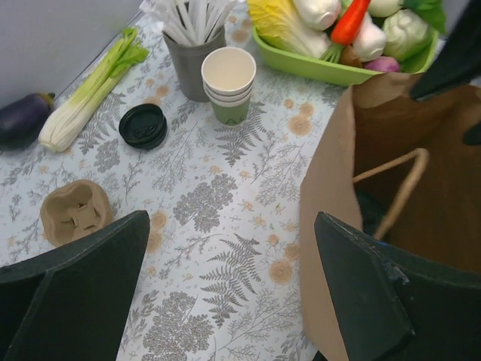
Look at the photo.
* **the paper bag located at <385, 125> side-to-side offset from the fingertips (inches; positive means left):** -6.6
* **the paper bag located at <385, 125> offset from the fingertips along pointing direction (inches):** 6.9
